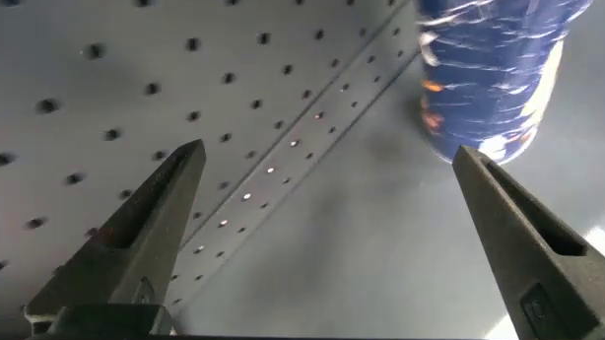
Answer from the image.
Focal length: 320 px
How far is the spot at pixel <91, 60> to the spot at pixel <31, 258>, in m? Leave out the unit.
0.095
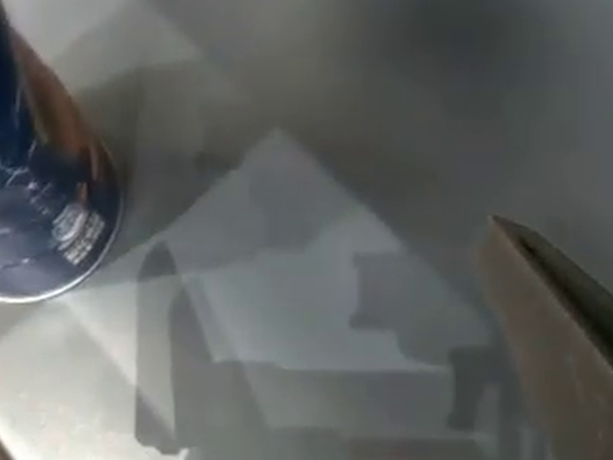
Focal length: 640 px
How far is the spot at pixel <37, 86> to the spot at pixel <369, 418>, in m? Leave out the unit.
0.141
